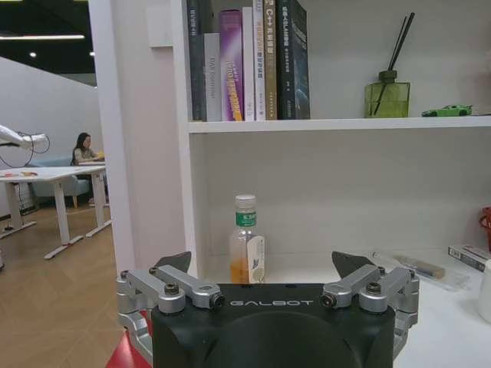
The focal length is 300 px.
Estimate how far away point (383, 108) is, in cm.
71.9
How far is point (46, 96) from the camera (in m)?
4.482
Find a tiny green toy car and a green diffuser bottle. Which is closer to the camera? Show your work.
Tiny green toy car: at (453, 110), depth ≈ 54.5 cm
Green diffuser bottle: at (386, 96), depth ≈ 71.2 cm
Comparison: 54.5 < 71.2
Closer to the camera: tiny green toy car
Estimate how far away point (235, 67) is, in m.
0.570
